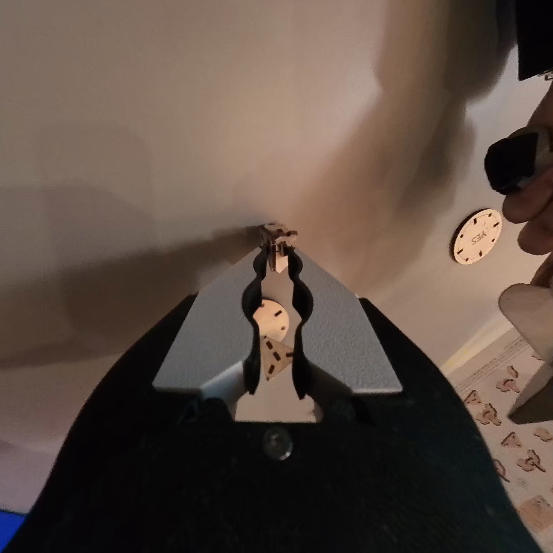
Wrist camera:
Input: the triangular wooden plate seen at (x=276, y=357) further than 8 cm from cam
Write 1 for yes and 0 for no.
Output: 1
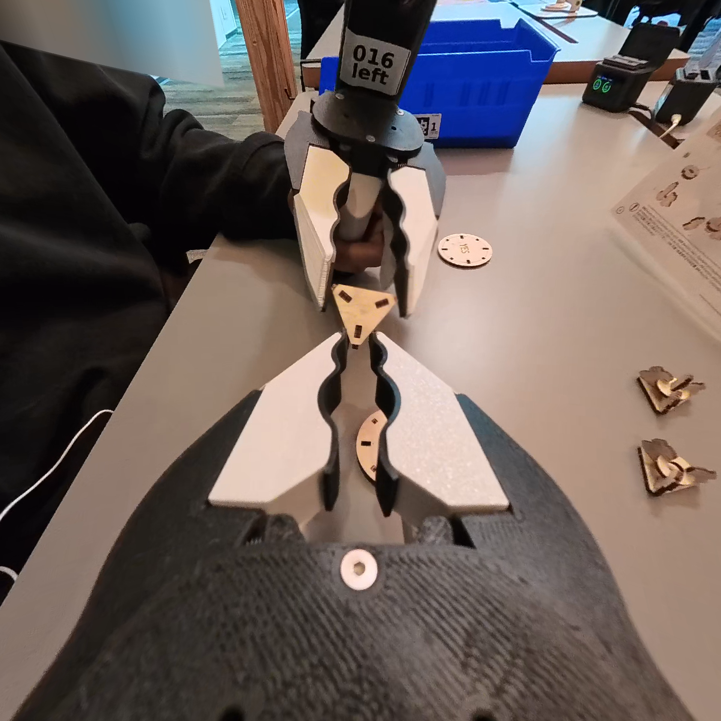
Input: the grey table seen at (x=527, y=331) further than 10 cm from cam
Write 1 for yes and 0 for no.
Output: 1
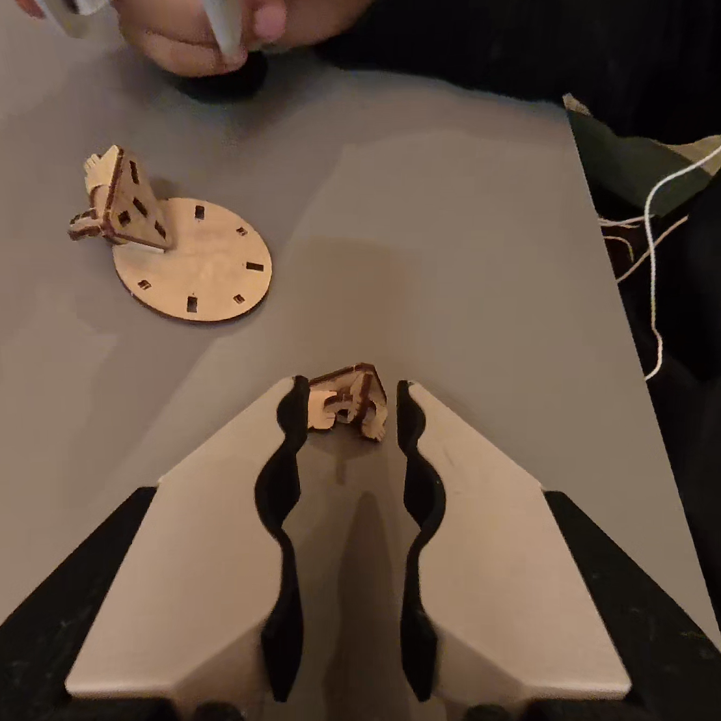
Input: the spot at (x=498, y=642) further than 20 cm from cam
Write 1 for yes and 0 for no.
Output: 0
